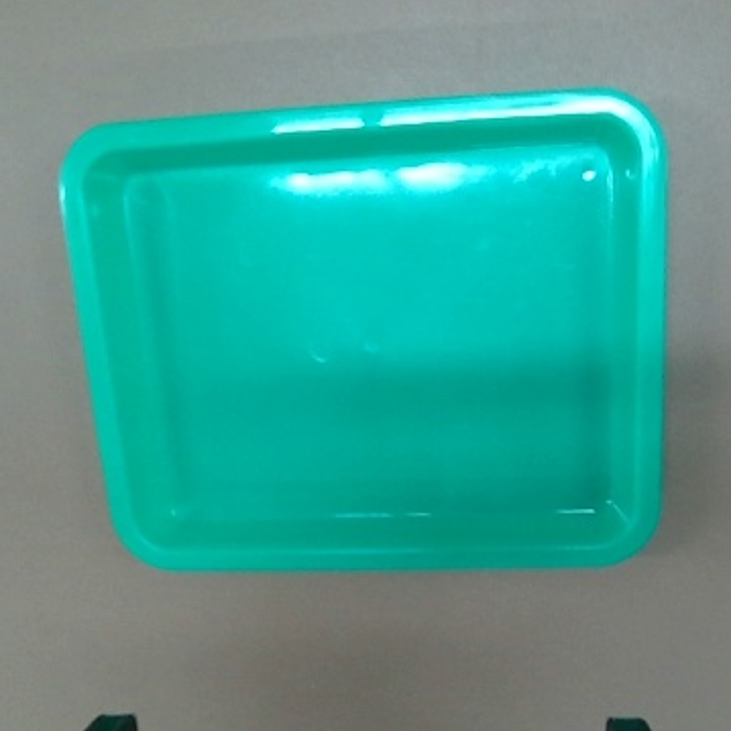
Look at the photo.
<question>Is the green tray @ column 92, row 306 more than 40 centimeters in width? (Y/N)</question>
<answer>N</answer>
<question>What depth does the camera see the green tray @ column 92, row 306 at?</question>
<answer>45.4 centimeters</answer>
